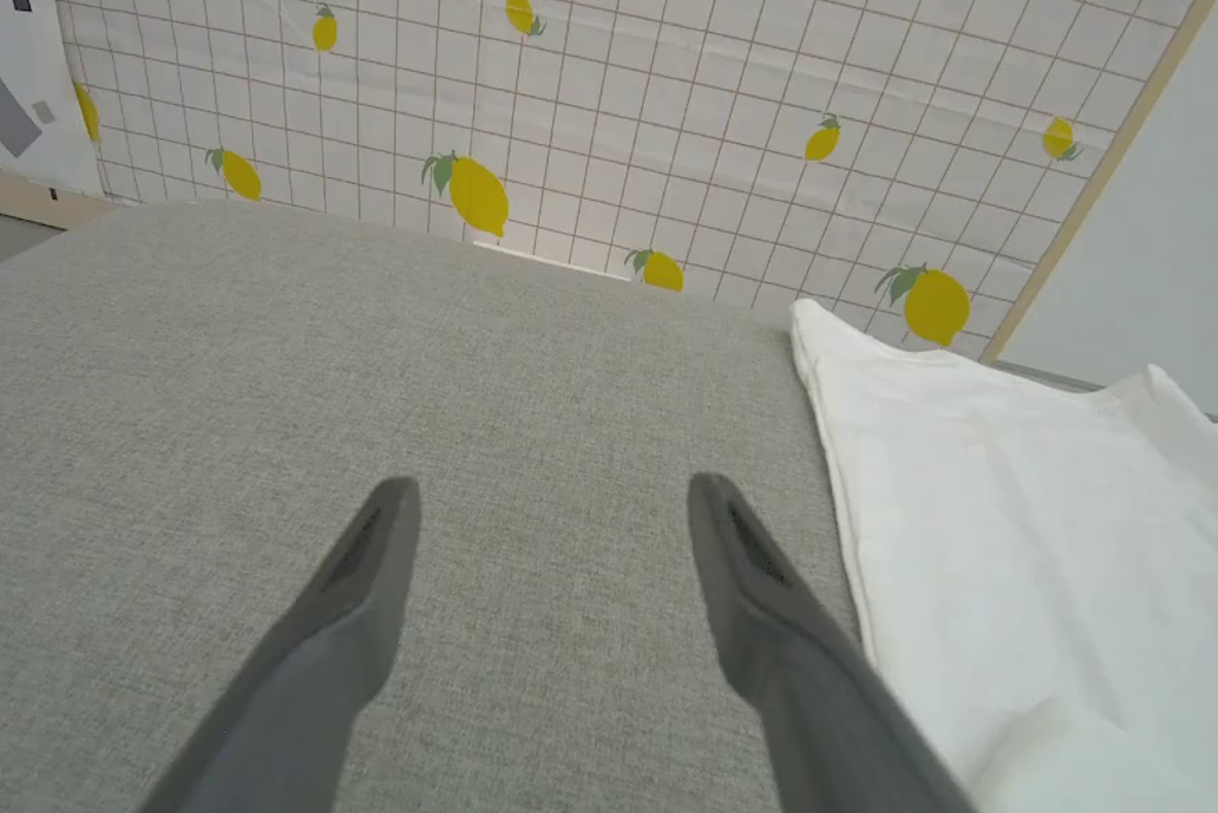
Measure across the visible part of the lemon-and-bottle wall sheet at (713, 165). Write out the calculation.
Actual span: about 127.2 cm
Edge pixels: (100, 165), (1096, 165)
Apparent span = 1096 - 100 = 996 px
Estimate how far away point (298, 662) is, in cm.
7.7
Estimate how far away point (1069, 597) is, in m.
0.224
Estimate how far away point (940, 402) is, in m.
0.319
